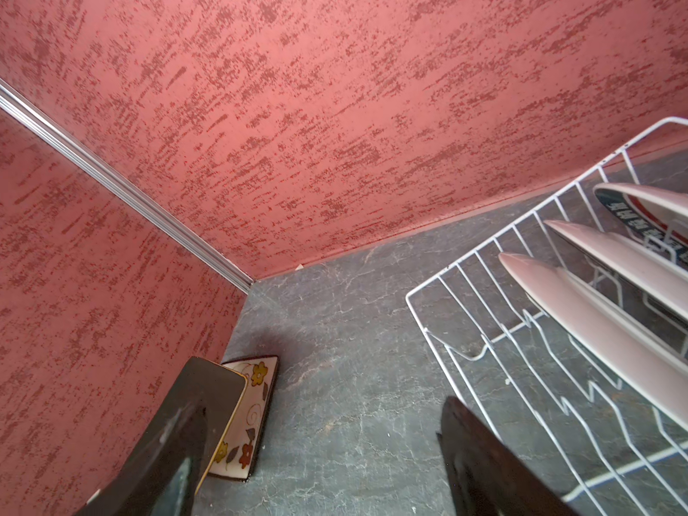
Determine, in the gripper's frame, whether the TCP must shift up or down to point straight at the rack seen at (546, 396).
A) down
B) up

A) down

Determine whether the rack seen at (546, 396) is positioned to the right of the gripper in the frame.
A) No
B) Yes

B) Yes

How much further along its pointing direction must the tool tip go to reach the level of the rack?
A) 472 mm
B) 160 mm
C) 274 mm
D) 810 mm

B) 160 mm

